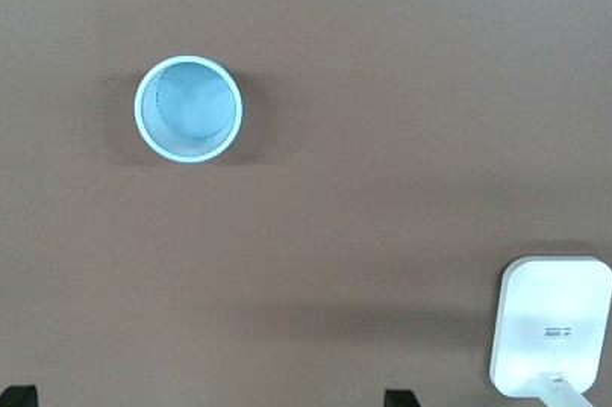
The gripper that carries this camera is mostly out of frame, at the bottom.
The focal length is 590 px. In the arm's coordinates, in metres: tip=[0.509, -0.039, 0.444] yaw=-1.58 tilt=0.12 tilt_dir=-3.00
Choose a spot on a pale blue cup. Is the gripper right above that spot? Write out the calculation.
Pale blue cup: at (190, 106)
Spot straight below the gripper: (233, 149)
Gap right in the image: about -0.042 m
Gap up in the image: about 0.045 m
Image right, in the arm's axes = (cos(yaw), sin(yaw)) = (cos(-1.58), sin(-1.58)) = (-0.009, -1.000)
Image up, in the arm's axes = (-sin(yaw), cos(yaw)) = (1.000, -0.009)
Move = gap right * image right + gap up * image up = -0.042 * (-0.009, -1.000) + 0.045 * (1.000, -0.009) = (0.045, 0.042) m
New position = tip + move = (0.509, -0.039) + (0.045, 0.042) = (0.554, 0.003) m
Distance to move = sqrt(0.045^2 + 0.042^2) = 0.062 m
Lined up (within 0.02 m)? 0.062 >= 0.02, so no
